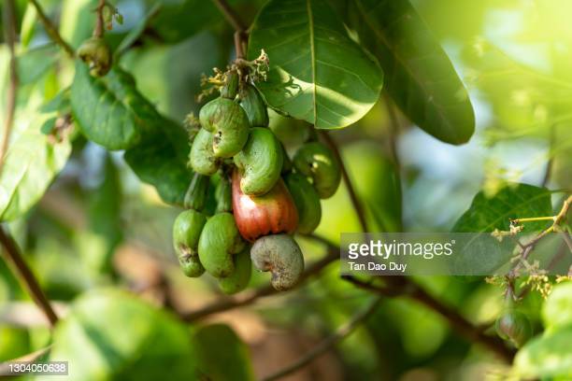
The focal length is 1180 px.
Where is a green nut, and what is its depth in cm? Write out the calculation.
Pixel: (260, 162)
Opposite edges: (254, 194), (265, 128)
Size in pixels = sqrt((265 - 254)**2 + (194 - 128)**2) = 67 px
Real size ~ 3.6 cm
Distance = focal length * real size / size in pixels = 1180 * 3.6 / 67 = 63.4 cm
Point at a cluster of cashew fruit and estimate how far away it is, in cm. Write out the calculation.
Pixel: (250, 194)
Opposite edges: (244, 288), (251, 84)
Size in pixels = sqrt((251 - 244)**2 + (288 - 84)**2) = 204 px
Real size ~ 11.3 cm
Distance = focal length * real size / size in pixels = 1180 * 11.3 / 204 = 65.4 cm
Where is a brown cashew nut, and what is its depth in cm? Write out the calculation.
Pixel: (278, 260)
Opposite edges: (261, 237), (296, 283)
Size in pixels = sqrt((296 - 261)**2 + (283 - 237)**2) = 58 px
Real size ~ 3.2 cm
Distance = focal length * real size / size in pixels = 1180 * 3.2 / 58 = 65.1 cm
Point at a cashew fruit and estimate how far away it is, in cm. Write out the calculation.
Pixel: (264, 210)
Opposite edges: (233, 202), (297, 219)
Size in pixels = sqrt((297 - 233)**2 + (219 - 202)**2) = 66 px
Real size ~ 3.7 cm
Distance = focal length * real size / size in pixels = 1180 * 3.7 / 66 = 66.2 cm
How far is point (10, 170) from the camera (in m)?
0.75
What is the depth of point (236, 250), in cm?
66.0
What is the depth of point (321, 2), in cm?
72.9
